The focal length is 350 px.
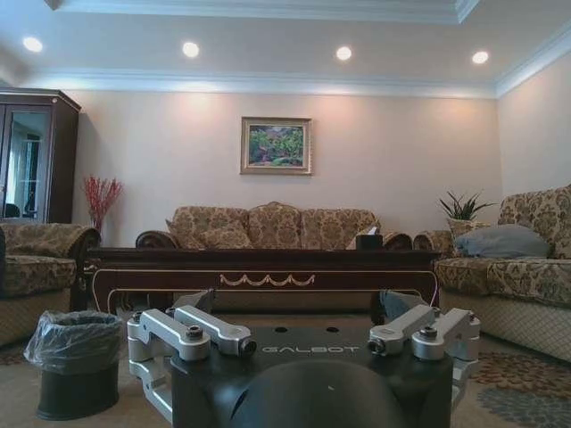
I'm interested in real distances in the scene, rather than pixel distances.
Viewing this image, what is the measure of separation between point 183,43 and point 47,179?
1.801 metres

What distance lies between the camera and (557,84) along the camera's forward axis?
10.263 ft

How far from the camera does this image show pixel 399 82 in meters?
3.883

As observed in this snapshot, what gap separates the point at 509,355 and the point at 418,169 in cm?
250.6

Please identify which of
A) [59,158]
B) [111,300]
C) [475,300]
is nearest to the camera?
[111,300]

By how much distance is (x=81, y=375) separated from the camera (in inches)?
39.11

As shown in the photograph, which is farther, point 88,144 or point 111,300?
point 88,144

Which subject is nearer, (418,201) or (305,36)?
(305,36)

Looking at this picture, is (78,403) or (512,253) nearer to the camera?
(78,403)

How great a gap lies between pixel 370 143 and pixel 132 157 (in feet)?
8.391

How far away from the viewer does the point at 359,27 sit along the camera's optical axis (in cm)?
299.8

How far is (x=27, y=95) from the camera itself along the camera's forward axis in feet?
10.616

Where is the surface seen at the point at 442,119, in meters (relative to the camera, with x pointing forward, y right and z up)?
(3.873, 1.803, 1.093)

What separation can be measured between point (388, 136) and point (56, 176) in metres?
3.400

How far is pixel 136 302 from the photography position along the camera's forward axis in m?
2.939

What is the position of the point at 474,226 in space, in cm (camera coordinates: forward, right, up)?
(239.9, 134.0, -7.3)

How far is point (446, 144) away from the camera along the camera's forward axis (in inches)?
151.12

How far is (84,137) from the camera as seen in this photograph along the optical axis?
3658 mm

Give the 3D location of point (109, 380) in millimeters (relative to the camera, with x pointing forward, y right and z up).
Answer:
(1052, -524, -501)

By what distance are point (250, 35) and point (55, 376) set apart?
3014mm

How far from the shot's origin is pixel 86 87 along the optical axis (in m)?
3.724

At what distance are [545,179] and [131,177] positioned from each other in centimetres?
406.1

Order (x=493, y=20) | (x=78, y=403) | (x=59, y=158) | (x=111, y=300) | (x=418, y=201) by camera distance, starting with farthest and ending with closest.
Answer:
(x=418, y=201), (x=59, y=158), (x=493, y=20), (x=111, y=300), (x=78, y=403)
